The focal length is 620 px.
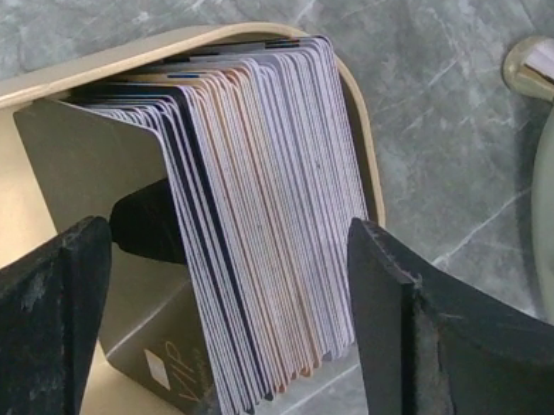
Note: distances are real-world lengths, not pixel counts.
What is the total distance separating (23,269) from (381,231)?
72 mm

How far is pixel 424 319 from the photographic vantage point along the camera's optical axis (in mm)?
86

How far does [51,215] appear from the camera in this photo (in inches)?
7.15

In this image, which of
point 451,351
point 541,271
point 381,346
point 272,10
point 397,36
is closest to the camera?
point 451,351

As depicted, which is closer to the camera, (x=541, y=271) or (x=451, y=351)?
(x=451, y=351)

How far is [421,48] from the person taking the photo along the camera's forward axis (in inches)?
9.41

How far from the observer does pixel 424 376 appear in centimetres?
8.4

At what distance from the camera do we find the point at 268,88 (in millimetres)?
140

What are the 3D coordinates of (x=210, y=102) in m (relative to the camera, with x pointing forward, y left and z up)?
(0.132, 0.015, 0.023)

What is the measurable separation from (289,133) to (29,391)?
0.259 ft

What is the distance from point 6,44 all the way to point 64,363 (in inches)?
3.86

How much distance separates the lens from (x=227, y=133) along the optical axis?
0.447 feet

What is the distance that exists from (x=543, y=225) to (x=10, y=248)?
0.207 m

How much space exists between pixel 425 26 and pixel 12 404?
20.3cm

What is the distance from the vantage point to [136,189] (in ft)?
0.453

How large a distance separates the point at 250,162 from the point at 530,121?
186 mm

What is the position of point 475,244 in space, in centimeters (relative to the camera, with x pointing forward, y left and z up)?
(28.2, -8.9, -1.6)

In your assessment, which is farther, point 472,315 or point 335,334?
point 335,334

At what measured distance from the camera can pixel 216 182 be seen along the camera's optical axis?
138 millimetres

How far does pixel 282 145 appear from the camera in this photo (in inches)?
5.69

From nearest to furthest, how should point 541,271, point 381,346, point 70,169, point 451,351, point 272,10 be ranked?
point 451,351 → point 381,346 → point 70,169 → point 272,10 → point 541,271

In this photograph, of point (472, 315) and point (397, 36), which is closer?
point (472, 315)

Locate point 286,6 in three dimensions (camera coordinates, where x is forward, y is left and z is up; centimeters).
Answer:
(20.5, -0.3, 6.9)
